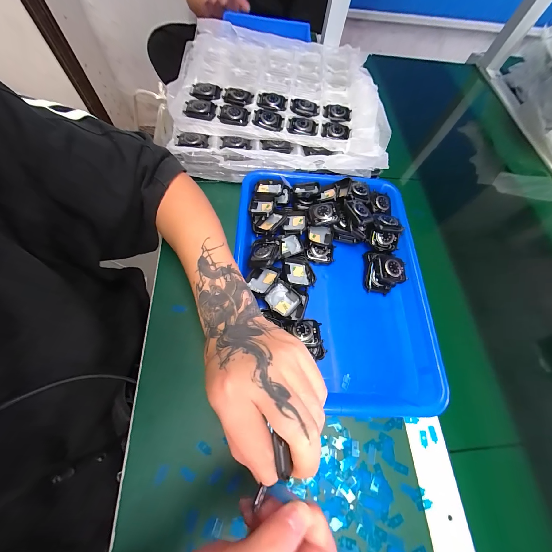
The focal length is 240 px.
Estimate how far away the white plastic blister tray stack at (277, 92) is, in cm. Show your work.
Endpoints: (167, 106), (384, 107)
Real span: about 38.5 cm
Span in the image = sqrt((384 - 167)^2 + (107 - 106)^2) = 217 px
Depth = focal length * real span / span in the image = 240 * 38.5 / 217 = 42.6 cm
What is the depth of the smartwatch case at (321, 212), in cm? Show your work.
Endpoints: (308, 216), (338, 216)
Real span: about 4.3 cm
Span in the image = 338 - 308 = 30 px
Depth = focal length * real span / span in the image = 240 * 4.3 / 30 = 34.4 cm
